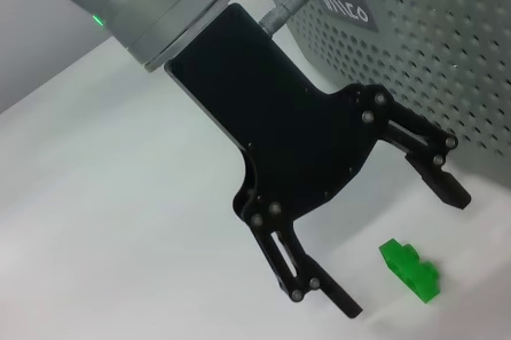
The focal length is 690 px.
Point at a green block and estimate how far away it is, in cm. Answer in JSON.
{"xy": [419, 276], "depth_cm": 33.0}
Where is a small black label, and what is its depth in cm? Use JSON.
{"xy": [348, 7], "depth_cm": 36.4}
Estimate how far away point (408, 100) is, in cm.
37.5
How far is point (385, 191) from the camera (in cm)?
39.8
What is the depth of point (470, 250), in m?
0.341
